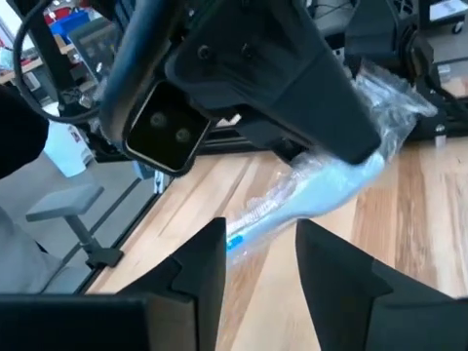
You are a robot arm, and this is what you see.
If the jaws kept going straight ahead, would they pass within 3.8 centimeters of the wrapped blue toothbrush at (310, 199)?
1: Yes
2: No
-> 1
